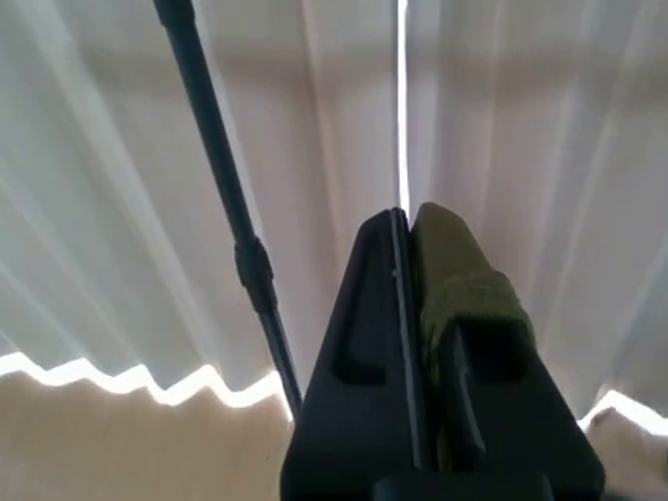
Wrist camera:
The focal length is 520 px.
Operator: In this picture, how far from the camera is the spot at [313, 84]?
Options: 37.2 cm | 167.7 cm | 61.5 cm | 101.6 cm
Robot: 61.5 cm
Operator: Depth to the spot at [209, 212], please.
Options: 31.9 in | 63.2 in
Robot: 31.9 in
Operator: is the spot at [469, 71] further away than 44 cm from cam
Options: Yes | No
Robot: Yes
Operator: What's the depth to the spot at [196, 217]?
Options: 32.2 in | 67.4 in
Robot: 32.2 in
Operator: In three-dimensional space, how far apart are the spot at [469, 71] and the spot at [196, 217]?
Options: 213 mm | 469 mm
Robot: 469 mm
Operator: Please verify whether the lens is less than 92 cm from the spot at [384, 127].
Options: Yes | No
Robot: Yes
